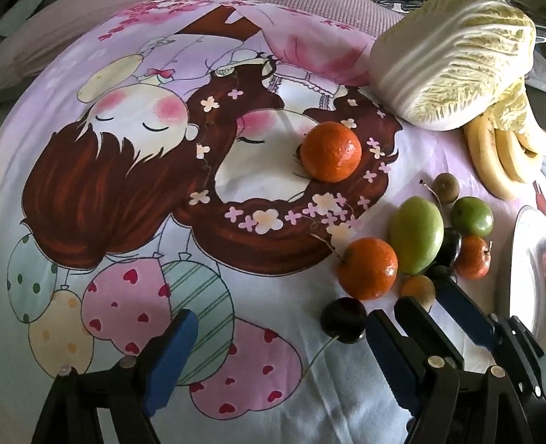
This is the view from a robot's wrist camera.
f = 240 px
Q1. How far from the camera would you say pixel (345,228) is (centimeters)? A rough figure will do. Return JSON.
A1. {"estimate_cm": 16}

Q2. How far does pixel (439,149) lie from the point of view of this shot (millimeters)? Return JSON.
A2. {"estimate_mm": 195}

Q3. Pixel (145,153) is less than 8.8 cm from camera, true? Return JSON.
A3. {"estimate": false}

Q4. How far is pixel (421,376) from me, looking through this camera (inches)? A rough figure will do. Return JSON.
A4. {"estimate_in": 2}

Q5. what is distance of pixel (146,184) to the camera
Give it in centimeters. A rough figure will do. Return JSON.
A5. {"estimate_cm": 14}

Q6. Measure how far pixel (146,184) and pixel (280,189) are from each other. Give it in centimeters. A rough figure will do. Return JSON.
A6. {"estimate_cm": 9}

